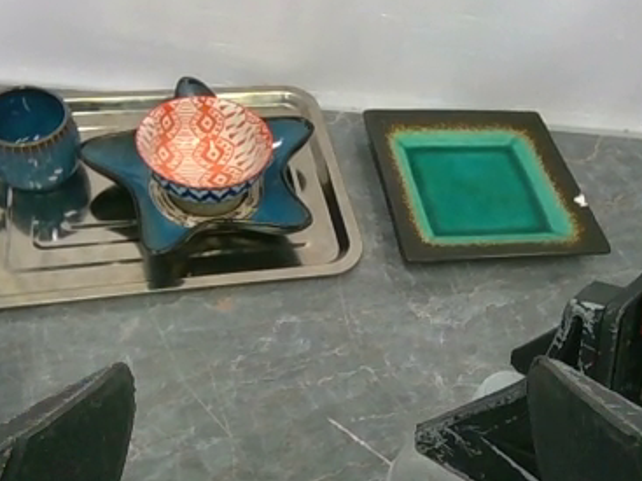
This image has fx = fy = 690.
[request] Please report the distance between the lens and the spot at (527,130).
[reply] ~75.5 cm.
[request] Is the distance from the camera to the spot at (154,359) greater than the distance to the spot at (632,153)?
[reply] No.
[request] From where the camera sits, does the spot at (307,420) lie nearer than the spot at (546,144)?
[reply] Yes.
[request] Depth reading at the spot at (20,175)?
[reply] ~61.0 cm.
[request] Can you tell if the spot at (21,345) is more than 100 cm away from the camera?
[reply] No.
